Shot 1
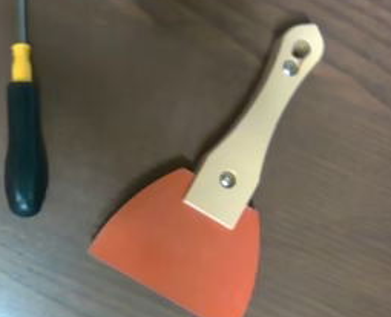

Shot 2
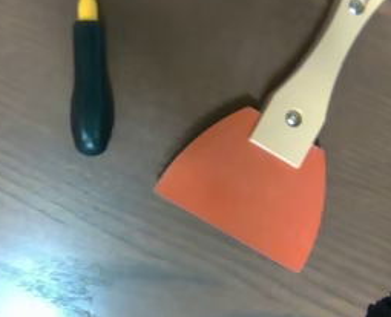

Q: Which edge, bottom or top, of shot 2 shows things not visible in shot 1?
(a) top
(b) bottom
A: (b) bottom
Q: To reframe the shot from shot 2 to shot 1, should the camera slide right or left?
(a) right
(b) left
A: (a) right
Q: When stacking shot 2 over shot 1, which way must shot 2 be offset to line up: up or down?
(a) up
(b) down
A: (b) down
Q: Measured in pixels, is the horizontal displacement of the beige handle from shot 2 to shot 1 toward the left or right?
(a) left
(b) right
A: (a) left
